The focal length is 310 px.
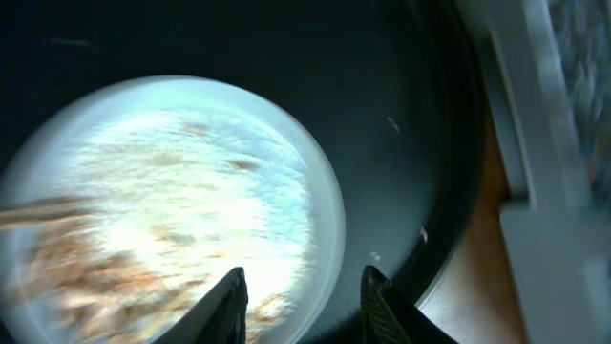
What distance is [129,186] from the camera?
18.5cm

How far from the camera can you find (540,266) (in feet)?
0.836

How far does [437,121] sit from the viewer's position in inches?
10.35

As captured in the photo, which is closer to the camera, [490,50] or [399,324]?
[399,324]

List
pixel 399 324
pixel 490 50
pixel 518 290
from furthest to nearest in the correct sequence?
pixel 518 290, pixel 490 50, pixel 399 324

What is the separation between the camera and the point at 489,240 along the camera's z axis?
27.8cm

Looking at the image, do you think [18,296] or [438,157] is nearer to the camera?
[18,296]

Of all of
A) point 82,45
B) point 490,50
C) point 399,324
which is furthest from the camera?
point 490,50

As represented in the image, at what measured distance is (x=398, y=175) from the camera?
0.823 feet

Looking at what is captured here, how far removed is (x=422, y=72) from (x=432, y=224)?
0.128m

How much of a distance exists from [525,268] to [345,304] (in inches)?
6.54

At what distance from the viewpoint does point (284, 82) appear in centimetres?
22.7

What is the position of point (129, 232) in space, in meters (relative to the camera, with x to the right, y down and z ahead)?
(-0.103, 0.035, 0.180)

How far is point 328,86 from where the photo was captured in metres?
0.237

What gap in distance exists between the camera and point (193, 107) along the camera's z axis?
0.199 meters

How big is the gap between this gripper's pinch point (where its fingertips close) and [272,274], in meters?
0.125

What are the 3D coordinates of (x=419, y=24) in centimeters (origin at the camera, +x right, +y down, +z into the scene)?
(9.5, -12.5, 25.9)

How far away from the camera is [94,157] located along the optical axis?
0.592 ft

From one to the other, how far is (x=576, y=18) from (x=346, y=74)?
6.11 inches

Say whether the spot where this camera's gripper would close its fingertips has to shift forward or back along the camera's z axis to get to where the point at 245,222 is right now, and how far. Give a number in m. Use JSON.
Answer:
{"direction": "forward", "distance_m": 0.113}

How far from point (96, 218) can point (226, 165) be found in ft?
0.261

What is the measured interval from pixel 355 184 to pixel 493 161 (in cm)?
13.7

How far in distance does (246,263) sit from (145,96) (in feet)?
0.402

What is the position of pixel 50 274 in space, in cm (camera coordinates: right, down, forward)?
(-13.8, 5.5, 16.5)

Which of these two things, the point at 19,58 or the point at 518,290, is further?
the point at 518,290

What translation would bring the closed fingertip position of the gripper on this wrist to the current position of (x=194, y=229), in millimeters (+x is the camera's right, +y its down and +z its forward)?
(-70, 2, 99)

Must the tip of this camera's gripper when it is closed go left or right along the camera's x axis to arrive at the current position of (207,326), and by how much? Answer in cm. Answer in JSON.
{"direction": "left", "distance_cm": 1.9}
